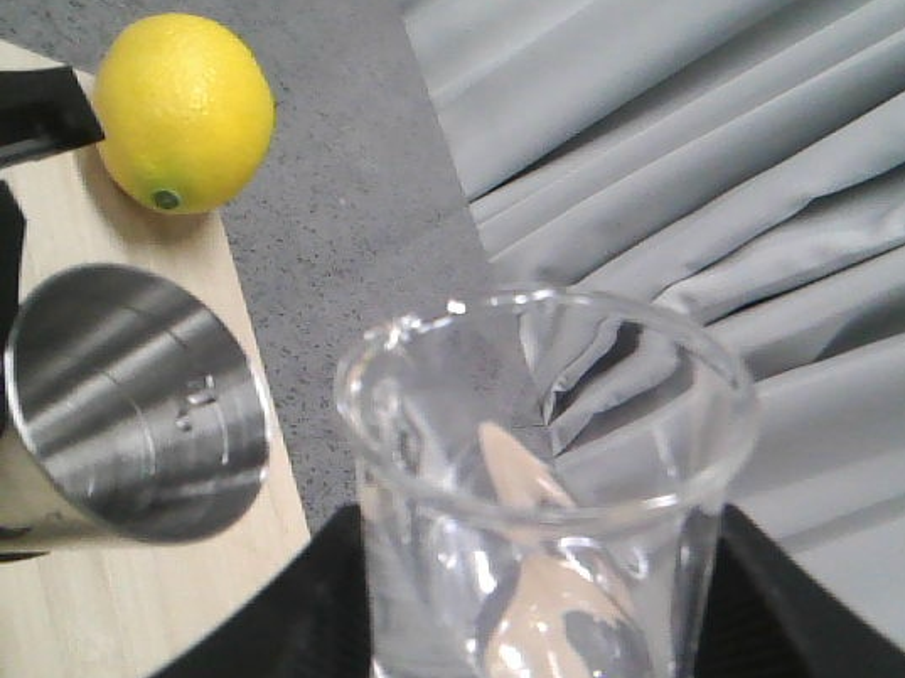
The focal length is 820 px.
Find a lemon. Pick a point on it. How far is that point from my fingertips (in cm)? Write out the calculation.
Where the fingertips would meet: pixel (550, 564), depth ≈ 11.7 cm
Lemon: pixel (181, 91), depth ≈ 29.3 cm
Forward = object depth - fingertip depth = 29.3 - 11.7 = 17.6 cm
Right of the fingertips ≈ -12.9 cm
Down from the fingertips ≈ -11.9 cm
Total distance = √(forward² + right² + down²) = √(17.6² + (-12.9)² + (-11.9)²) = 24.9 cm
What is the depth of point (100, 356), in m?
0.138
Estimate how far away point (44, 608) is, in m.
0.239
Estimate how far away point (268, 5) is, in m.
0.532
